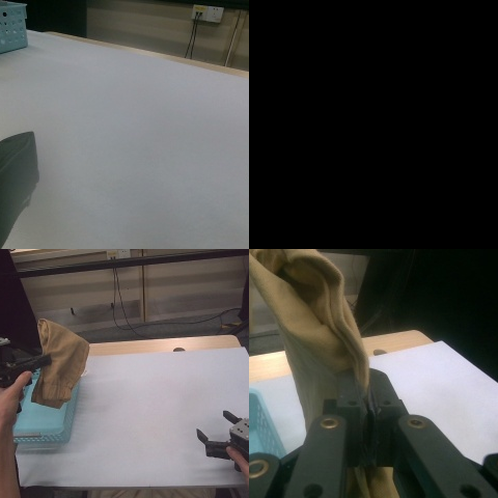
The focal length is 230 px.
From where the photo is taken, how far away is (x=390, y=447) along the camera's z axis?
0.265 ft

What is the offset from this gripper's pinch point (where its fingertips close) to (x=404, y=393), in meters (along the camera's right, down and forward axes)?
(0.075, 0.038, 0.412)

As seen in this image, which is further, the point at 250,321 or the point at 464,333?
the point at 250,321

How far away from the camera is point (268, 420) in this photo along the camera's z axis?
10.59 inches

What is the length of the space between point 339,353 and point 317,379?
29mm

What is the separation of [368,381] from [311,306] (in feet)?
0.14

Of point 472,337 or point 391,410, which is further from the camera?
point 472,337

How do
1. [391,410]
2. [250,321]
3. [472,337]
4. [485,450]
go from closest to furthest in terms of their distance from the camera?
[391,410]
[485,450]
[472,337]
[250,321]

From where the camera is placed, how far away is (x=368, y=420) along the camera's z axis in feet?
0.28

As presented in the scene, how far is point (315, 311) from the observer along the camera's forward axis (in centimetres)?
9.8

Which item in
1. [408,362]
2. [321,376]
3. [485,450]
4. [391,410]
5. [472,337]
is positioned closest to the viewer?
[391,410]

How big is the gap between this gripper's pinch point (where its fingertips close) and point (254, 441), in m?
0.29

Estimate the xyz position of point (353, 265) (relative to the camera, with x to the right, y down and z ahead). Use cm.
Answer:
(-15.1, -79.7, 164.6)

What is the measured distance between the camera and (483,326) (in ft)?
3.73

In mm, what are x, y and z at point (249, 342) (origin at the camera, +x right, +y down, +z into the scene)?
(-841, -209, 1420)

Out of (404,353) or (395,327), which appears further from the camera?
(395,327)

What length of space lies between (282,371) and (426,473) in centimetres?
47.1

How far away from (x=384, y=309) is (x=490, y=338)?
2.444ft

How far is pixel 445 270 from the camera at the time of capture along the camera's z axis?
128.7cm

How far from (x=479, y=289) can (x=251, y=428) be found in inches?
45.93

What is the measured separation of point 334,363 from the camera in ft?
0.33

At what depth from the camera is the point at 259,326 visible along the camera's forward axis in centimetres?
157.8

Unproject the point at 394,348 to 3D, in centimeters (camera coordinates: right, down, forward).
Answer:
(6.1, -7.7, 69.8)

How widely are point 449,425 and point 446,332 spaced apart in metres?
0.90

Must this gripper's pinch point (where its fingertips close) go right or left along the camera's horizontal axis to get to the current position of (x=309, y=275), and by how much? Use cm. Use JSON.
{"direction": "left", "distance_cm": 1.9}

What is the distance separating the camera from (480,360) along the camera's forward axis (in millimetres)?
1154

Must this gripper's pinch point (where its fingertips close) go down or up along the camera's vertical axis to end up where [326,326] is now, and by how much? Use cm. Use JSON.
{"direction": "up", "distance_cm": 2.8}
